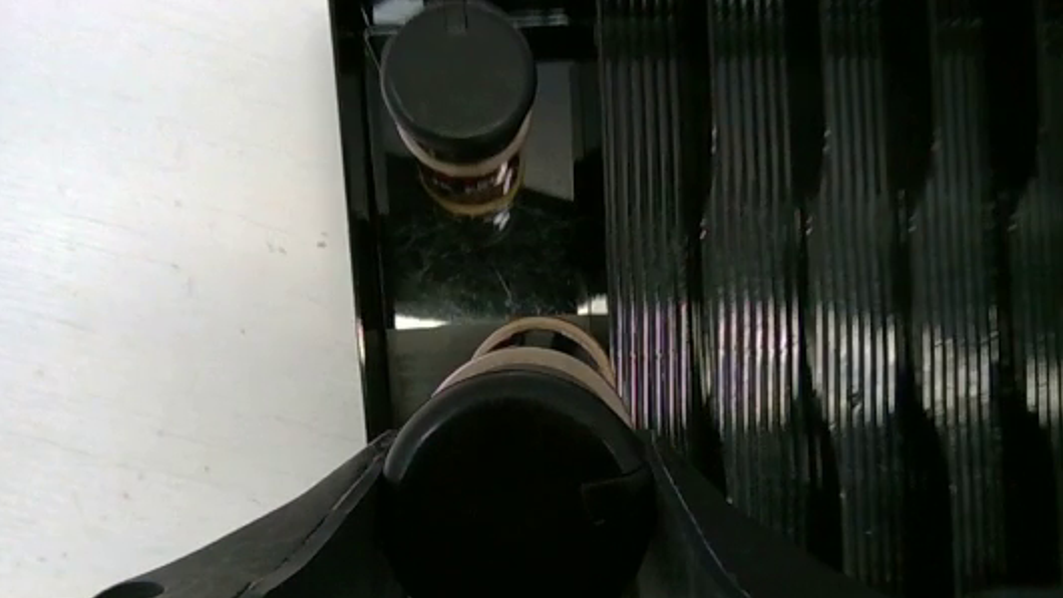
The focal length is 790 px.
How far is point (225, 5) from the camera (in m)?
0.304
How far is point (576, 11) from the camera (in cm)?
29.1
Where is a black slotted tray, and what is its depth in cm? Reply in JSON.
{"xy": [917, 269], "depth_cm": 31.1}
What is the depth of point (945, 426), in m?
0.311
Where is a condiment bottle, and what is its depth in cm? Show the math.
Location: (512, 502)
Opposite edges: (382, 541), (639, 440)
Apparent size = sqrt((639 - 382)^2 + (541 - 440)^2) = 276 px
Physical size: about 4.2 cm
Distance from the camera = focal length * physical size / apparent size = 790 * 4.2 / 276 = 12.0 cm
